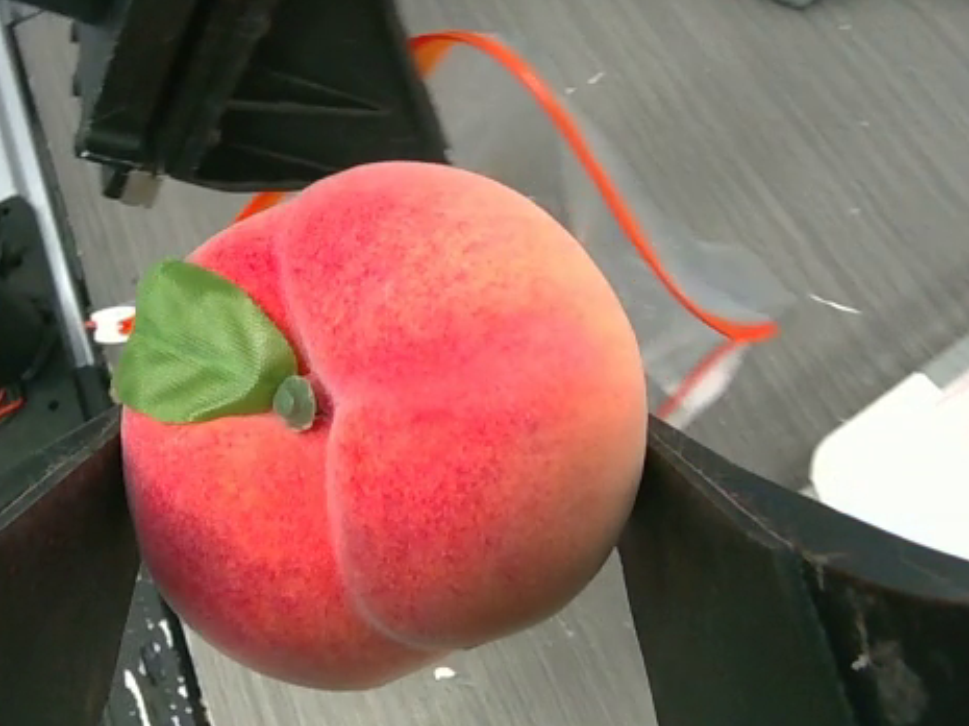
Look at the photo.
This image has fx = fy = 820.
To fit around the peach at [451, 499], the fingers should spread 7.4 centimeters.
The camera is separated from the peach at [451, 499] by 9.8 centimeters.
